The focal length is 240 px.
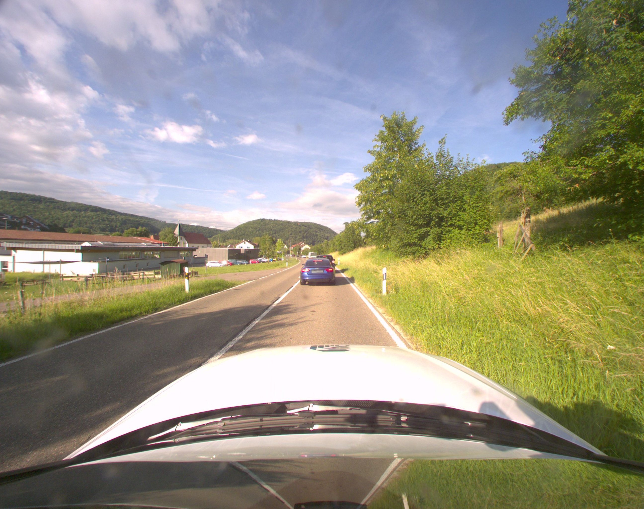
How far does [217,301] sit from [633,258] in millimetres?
10400

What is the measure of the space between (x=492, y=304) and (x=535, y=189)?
3.05 m

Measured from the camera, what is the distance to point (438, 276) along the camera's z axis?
302 inches

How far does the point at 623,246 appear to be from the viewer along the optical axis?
5.85 metres

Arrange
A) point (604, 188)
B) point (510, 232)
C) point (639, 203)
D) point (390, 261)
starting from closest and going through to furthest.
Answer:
point (639, 203) < point (604, 188) < point (510, 232) < point (390, 261)

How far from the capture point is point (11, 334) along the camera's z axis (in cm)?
418

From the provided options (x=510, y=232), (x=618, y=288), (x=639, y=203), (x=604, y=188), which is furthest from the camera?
(x=510, y=232)

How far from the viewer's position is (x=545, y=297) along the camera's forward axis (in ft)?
15.3

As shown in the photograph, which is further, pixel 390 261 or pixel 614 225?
pixel 390 261

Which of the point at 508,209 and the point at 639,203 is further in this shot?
the point at 508,209

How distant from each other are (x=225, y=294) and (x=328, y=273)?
4.68m

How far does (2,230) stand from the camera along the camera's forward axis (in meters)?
49.4

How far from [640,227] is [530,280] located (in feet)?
9.94

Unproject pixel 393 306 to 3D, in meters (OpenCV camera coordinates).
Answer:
(1.86, 1.46, 6.70)

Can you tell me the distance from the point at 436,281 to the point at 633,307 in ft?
14.8

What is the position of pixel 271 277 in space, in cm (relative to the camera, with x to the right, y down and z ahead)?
(-387, 172, 1710)

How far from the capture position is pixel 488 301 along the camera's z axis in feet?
17.0

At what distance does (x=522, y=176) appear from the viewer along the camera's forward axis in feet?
17.8

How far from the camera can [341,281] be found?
46.8 feet

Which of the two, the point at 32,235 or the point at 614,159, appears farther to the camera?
the point at 32,235

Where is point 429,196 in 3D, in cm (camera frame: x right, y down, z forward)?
(619, -333, 1453)

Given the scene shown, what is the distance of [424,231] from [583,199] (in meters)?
8.08

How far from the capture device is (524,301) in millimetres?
4824
